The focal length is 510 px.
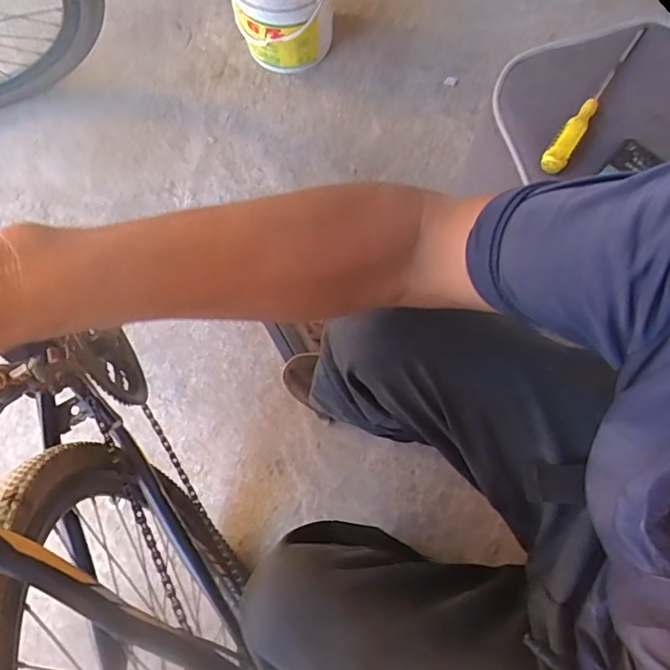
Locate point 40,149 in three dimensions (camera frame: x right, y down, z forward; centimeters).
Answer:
(-59.6, -37.6, 102.6)

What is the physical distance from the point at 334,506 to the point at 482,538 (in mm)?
243

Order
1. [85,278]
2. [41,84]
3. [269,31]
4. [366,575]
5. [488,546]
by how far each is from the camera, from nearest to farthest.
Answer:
[85,278], [366,575], [488,546], [269,31], [41,84]

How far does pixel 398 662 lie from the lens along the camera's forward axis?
0.403 meters

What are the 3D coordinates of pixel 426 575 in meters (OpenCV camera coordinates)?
(0.083, 0.218, 0.460)

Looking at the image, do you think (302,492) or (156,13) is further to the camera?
(156,13)

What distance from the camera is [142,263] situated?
0.779 feet

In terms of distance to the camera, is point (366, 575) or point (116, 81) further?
point (116, 81)

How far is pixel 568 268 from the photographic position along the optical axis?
0.248 m

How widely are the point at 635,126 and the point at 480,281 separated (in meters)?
0.480

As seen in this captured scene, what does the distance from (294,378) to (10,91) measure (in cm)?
84.7

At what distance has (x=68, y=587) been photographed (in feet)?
1.127

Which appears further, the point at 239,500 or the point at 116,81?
the point at 116,81

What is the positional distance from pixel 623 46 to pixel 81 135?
0.970 meters

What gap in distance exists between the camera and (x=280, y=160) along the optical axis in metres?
0.997

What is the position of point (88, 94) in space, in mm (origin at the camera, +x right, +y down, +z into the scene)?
(-514, -503, 1058)

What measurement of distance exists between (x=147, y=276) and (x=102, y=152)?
0.930m

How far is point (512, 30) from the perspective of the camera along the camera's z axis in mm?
1009

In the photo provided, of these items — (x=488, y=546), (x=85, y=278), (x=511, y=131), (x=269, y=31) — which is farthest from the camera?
(x=269, y=31)

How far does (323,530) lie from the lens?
519 mm

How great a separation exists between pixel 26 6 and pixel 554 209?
37.56 inches

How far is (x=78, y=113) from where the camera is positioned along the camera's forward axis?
1.053 m

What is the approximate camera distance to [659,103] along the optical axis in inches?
23.80
